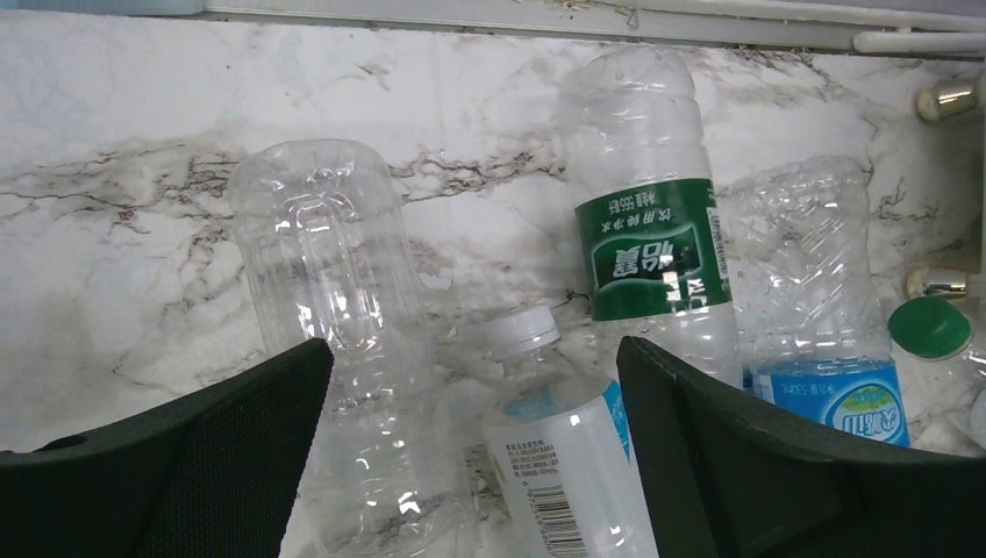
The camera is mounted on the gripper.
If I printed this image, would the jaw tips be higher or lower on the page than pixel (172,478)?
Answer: Higher.
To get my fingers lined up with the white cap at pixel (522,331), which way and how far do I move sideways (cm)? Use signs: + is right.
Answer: 1.8
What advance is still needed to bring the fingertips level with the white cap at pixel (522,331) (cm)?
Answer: 3.8
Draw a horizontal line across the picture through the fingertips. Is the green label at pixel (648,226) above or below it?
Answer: Above.
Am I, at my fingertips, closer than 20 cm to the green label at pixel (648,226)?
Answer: Yes.
